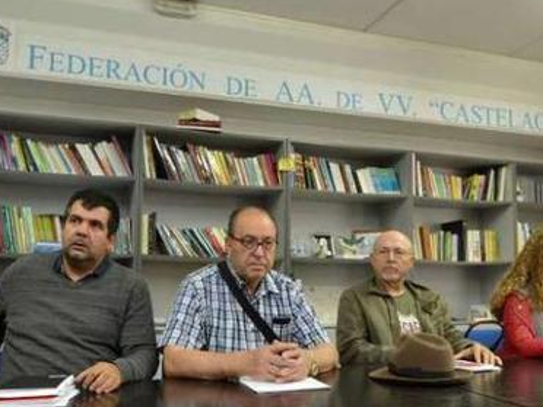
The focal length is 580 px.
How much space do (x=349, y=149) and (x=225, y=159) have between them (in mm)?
837

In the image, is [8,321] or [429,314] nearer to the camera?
[8,321]

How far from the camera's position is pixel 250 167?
3673 millimetres

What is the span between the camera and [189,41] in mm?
3560

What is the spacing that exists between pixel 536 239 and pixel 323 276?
1932mm

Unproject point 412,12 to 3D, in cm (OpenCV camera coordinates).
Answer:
(85, -115, 350)

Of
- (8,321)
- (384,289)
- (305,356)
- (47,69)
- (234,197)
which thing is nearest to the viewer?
(305,356)

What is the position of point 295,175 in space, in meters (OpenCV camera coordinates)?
(0.16, -0.18, 3.76)

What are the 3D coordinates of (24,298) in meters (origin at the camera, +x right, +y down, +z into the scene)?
(-0.88, 0.34, 2.09)

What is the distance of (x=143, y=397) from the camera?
1.29 meters

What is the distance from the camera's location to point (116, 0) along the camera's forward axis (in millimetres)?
3277

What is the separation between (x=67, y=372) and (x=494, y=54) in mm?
3507

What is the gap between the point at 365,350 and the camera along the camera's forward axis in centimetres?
222

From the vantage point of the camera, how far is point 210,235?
11.8 feet

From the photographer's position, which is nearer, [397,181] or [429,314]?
[429,314]

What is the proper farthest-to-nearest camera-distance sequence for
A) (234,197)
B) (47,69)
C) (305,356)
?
1. (234,197)
2. (47,69)
3. (305,356)

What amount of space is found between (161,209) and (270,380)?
2422mm

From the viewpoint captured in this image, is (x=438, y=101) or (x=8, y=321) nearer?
(x=8, y=321)

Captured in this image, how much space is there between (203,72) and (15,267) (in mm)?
1845

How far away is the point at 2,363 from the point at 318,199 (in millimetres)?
2410

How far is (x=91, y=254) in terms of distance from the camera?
210 centimetres

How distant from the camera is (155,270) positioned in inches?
146

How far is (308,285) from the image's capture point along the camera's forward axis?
4023 mm
